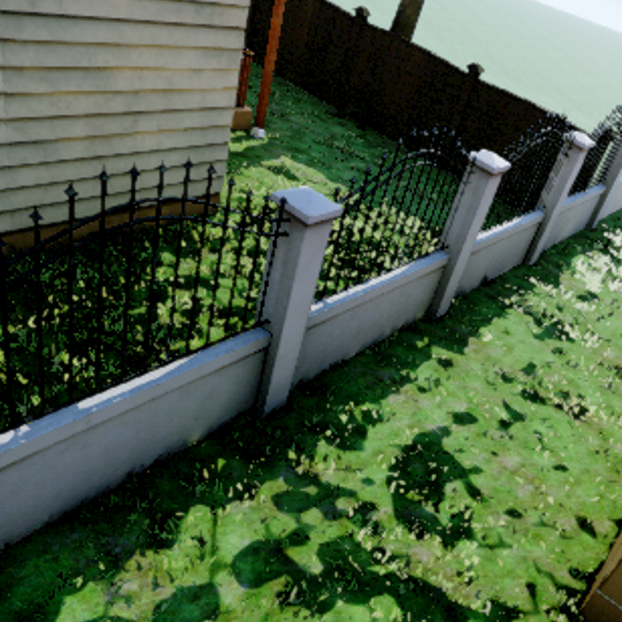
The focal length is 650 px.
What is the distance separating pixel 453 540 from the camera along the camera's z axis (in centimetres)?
583

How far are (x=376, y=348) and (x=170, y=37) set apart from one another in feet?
14.0

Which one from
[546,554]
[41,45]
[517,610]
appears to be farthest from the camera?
[41,45]

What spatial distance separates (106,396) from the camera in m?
5.16

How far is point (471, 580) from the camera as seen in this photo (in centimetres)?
541

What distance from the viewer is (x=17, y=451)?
183 inches

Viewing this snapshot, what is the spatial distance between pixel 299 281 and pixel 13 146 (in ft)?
11.7

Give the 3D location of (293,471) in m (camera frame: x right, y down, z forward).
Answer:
(-0.13, 1.55, 6.21)

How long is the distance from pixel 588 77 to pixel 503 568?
34530 mm

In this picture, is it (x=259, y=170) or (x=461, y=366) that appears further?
(x=259, y=170)

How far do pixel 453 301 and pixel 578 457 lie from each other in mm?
3247

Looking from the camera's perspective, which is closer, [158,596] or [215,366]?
[158,596]

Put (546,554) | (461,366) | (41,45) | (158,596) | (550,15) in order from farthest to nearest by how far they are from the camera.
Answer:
1. (550,15)
2. (461,366)
3. (41,45)
4. (546,554)
5. (158,596)

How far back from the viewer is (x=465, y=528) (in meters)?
5.98

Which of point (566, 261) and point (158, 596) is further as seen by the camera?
point (566, 261)

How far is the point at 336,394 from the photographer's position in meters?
7.28

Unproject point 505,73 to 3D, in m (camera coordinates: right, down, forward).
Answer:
(8.42, -10.03, 27.44)

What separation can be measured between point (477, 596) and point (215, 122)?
688cm

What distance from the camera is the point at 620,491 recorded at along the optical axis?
268 inches

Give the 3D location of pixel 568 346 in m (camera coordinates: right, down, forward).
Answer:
(3.94, 0.54, 9.32)

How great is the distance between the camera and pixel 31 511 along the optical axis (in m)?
5.10

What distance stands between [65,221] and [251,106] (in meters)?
7.18

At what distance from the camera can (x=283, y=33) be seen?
1649 cm
